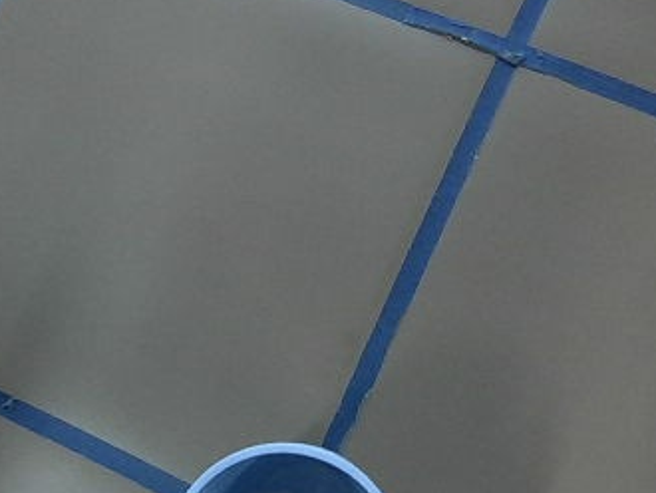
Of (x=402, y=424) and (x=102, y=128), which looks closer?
(x=402, y=424)

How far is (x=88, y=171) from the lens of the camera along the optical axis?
1.390 feet

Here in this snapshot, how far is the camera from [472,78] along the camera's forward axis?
1.378ft

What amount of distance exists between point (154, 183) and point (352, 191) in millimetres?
91

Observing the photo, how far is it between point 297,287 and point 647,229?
15.0cm

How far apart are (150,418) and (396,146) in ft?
0.54

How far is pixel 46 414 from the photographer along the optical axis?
40.8cm

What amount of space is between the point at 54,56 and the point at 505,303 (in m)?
0.24

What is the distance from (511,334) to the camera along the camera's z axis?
0.40 meters

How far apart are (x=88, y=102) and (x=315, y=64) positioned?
10.8 centimetres

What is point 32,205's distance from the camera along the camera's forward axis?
0.42m

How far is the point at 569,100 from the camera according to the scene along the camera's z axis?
41.6 cm

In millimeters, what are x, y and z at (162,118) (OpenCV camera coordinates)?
(-77, -60, 426)

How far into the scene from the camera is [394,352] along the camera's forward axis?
0.40 m

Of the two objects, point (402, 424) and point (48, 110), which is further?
point (48, 110)

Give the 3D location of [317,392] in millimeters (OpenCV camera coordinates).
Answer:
(-5, 63, 403)

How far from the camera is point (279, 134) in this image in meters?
0.42

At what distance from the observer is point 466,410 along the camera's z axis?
1.307 ft

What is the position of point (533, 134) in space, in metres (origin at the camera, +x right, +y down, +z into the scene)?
(0.090, -0.049, 0.415)

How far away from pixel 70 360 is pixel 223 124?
5.06 inches

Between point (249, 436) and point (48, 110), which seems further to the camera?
point (48, 110)
